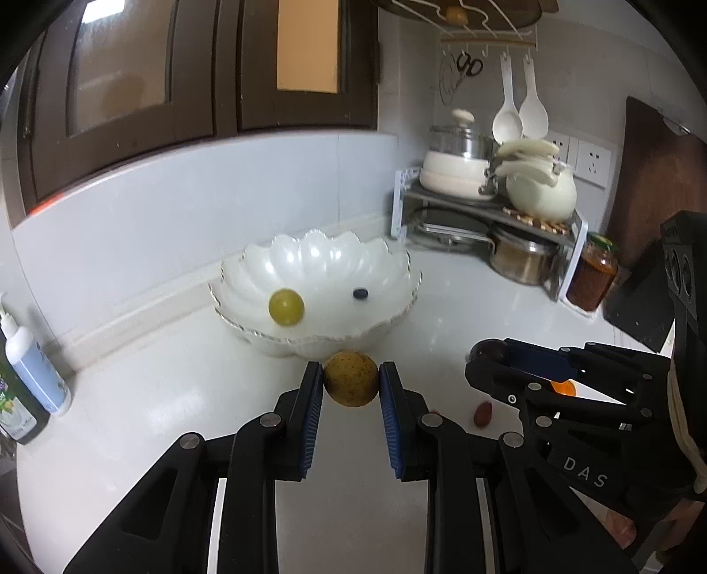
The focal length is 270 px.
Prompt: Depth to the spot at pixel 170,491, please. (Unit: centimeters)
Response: about 4.7cm

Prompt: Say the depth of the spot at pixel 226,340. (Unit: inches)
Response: about 13.7in

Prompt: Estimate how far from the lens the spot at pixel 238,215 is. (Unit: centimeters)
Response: about 40.3cm

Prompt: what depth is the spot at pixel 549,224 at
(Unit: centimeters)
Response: about 40.6cm

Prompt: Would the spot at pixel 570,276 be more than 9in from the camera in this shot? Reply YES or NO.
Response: YES

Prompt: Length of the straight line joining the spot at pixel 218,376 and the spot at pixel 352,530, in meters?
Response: about 0.230m

